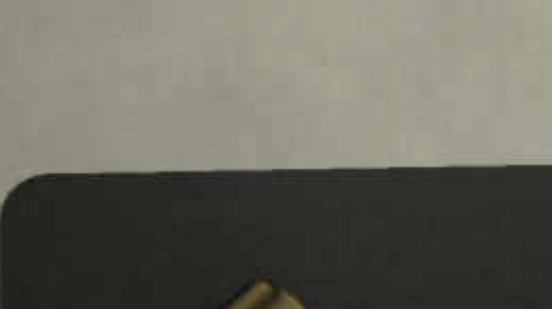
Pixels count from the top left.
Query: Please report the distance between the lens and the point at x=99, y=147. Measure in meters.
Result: 0.285 m
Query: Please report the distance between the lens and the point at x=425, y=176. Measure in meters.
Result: 0.309 m
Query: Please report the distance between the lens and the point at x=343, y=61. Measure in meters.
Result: 0.310 m
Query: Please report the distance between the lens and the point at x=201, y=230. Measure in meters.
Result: 0.287 m
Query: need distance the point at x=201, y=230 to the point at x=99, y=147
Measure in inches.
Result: 1.4 in
